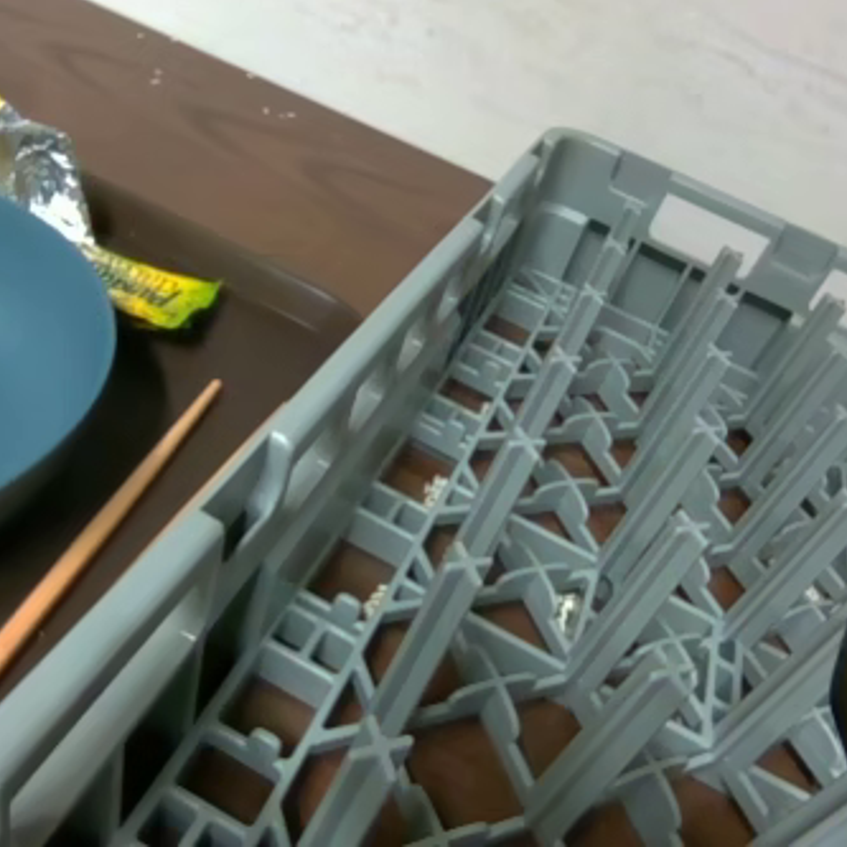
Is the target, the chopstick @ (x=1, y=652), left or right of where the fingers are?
left
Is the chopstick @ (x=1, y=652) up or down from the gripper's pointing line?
down
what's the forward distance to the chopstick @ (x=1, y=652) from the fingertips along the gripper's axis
4.3in
